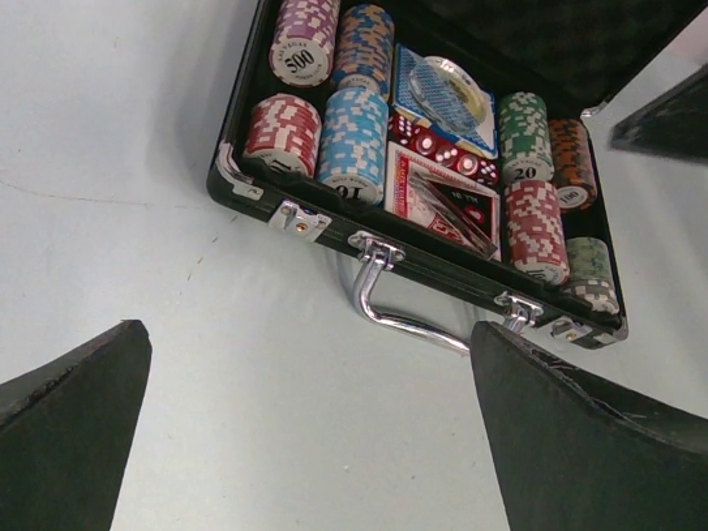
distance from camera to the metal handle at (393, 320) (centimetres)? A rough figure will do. 33 cm
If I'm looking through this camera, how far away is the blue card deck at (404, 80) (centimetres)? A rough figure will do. 40 cm
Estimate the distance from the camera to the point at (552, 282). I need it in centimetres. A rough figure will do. 37 cm
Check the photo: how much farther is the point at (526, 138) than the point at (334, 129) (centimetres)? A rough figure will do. 10 cm
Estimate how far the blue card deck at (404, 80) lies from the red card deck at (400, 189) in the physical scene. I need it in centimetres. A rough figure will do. 10 cm
